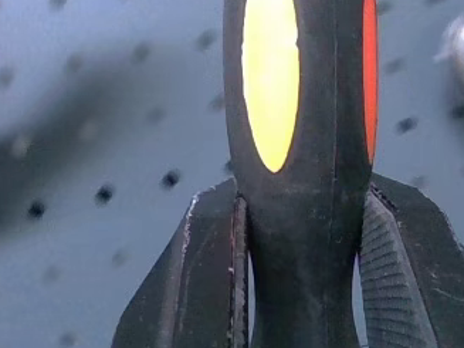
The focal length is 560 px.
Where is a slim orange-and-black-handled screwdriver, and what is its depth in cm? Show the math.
Pixel: (300, 23)
Opposite edges: (229, 137), (373, 137)
Size in the image = 373 - 229 = 144 px
Actual size ≈ 2.3 cm
Distance = focal length × actual size / size in the image = 560 × 2.3 / 144 = 8.9 cm
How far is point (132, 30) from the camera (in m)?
0.209
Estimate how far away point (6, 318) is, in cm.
20.5
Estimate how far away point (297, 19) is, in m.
0.084
